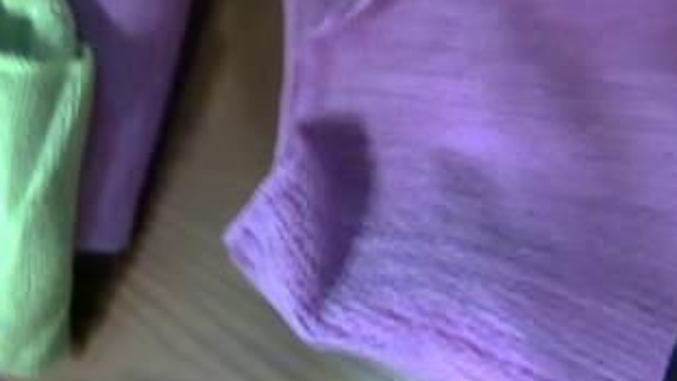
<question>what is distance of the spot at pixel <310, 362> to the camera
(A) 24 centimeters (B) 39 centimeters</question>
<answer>A</answer>
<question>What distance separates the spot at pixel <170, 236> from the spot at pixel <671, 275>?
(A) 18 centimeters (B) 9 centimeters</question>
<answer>A</answer>
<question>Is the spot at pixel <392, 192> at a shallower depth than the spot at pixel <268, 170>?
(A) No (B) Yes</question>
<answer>B</answer>
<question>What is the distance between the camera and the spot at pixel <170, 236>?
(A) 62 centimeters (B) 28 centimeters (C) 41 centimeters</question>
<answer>B</answer>
